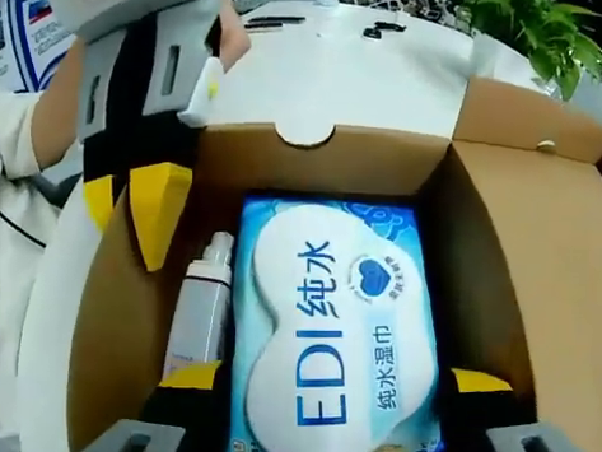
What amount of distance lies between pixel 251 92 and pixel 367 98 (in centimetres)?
15.7

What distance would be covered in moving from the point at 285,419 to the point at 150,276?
3.49 inches

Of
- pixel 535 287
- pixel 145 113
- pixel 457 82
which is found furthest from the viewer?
pixel 457 82

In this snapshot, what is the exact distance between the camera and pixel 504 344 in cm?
7.1

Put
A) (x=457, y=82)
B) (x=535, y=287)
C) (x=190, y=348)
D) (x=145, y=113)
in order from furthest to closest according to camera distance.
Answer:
1. (x=457, y=82)
2. (x=190, y=348)
3. (x=145, y=113)
4. (x=535, y=287)

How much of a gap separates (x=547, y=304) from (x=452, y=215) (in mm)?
66

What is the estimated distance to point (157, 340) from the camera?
11.1 cm

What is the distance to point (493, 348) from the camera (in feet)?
0.254

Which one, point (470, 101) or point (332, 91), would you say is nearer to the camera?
point (470, 101)

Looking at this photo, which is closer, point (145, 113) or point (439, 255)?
point (145, 113)

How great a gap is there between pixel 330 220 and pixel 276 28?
709mm

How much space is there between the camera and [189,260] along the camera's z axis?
5.95 inches

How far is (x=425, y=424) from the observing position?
75mm

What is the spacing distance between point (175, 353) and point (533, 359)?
15.2 cm

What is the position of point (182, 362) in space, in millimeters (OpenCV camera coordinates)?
(-58, 63, 107)

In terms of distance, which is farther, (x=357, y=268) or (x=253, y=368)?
(x=357, y=268)

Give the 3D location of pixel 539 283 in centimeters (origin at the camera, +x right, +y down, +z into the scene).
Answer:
(9.1, 2.0, 7.1)

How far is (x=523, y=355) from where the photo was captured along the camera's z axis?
0.196 feet

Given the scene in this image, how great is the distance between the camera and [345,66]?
404 mm

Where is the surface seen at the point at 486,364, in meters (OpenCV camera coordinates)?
(0.075, 0.055, 0.079)

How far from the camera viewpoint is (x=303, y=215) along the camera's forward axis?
0.123 m

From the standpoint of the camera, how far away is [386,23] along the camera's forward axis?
0.682 meters

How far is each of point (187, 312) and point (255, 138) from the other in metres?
0.092
